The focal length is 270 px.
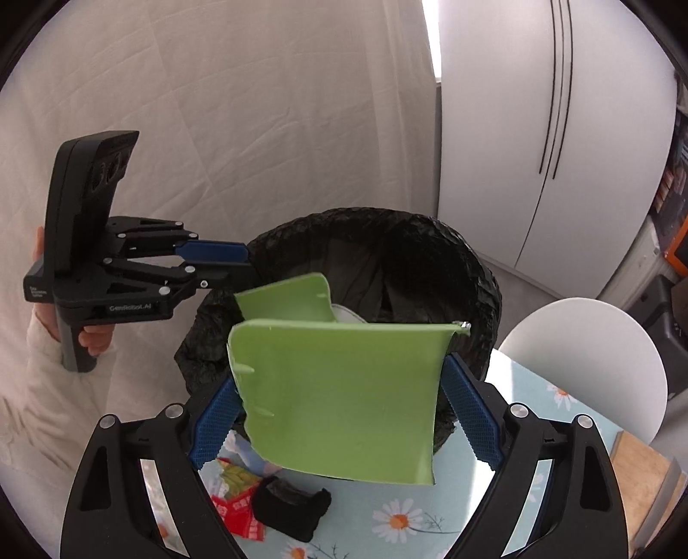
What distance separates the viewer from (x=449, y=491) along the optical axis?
22.4 cm

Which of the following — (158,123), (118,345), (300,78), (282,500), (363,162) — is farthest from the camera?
(363,162)

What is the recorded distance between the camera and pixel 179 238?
17.8 cm

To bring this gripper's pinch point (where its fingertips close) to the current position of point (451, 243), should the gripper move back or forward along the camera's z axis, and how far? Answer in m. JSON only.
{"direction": "forward", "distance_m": 0.086}

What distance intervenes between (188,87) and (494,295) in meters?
0.527

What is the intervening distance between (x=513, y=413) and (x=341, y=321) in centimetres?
25.2

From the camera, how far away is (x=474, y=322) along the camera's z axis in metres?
0.196

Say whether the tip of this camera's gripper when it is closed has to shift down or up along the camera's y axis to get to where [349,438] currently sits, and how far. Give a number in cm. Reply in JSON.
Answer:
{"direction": "down", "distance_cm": 3.6}

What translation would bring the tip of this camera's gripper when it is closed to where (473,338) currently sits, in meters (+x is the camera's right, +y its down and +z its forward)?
(0.100, 0.004, 0.056)

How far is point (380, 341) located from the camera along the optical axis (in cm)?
10.2

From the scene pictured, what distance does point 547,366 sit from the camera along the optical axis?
305mm

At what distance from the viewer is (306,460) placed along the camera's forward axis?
0.111 m

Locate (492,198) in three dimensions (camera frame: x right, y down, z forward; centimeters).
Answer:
(69.3, -40.3, 103.6)

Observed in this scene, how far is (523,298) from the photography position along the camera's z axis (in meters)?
1.139

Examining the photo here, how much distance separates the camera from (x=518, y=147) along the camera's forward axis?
778mm

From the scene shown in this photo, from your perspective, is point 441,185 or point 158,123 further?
point 441,185

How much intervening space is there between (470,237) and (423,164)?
0.519m

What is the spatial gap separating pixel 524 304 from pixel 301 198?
46.65 inches

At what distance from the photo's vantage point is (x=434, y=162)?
3.594ft

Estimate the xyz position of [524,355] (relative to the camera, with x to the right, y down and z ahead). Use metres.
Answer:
(0.281, 0.108, 0.329)

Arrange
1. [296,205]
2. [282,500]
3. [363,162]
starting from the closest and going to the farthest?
1. [282,500]
2. [296,205]
3. [363,162]

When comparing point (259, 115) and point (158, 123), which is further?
point (259, 115)

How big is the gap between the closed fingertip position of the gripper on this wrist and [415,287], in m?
0.210

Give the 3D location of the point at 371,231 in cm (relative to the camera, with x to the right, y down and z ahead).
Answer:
(3.1, -5.8, 27.8)

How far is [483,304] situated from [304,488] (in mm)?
292

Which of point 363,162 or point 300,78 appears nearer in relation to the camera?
point 300,78

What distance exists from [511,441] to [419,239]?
21.7 cm
